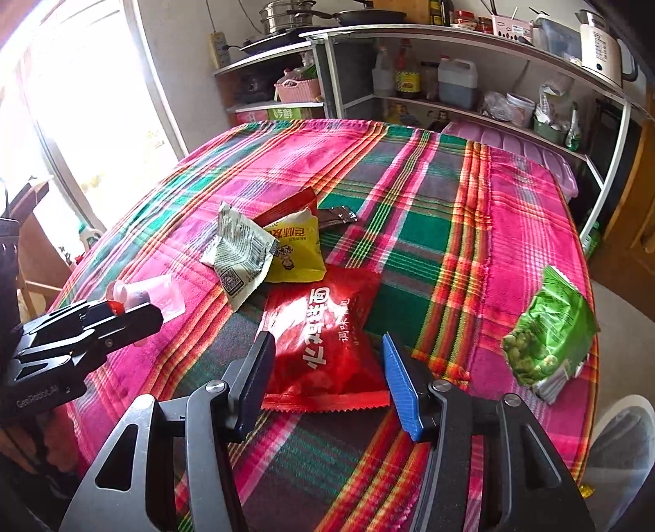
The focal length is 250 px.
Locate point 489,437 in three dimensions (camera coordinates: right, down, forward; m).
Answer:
(0.054, 0.053, 0.057)

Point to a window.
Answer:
[78, 102]

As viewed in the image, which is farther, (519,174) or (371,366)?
(519,174)

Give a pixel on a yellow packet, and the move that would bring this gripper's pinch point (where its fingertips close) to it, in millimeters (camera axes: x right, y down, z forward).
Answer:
[297, 248], offset (-19, -54, 28)

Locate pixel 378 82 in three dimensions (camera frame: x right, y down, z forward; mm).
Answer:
(229, -847, 851)

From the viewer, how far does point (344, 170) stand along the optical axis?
0.252m

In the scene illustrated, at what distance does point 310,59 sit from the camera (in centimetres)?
72.0

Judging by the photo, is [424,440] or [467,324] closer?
[424,440]

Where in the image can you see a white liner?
(622, 458)

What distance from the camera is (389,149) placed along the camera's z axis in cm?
27.1

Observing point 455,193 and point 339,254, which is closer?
point 339,254

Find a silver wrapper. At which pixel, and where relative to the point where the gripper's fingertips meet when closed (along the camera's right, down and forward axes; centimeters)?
(240, 256), offset (-6.4, -5.1, 5.0)

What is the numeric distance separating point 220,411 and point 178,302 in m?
0.103

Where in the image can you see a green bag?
(553, 332)

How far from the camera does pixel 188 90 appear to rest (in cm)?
88.5

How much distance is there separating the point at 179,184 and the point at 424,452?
0.411 m

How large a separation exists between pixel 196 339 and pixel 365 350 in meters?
0.112

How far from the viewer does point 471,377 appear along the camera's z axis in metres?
0.108

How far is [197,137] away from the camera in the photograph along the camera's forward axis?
109.7 centimetres

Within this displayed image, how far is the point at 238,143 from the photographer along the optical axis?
0.373 m

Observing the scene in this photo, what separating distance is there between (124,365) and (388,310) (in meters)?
0.201

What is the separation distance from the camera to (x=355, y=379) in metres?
0.109

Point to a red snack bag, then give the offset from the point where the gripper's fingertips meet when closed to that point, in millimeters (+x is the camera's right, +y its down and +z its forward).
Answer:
[328,344], offset (0, -3, -10)
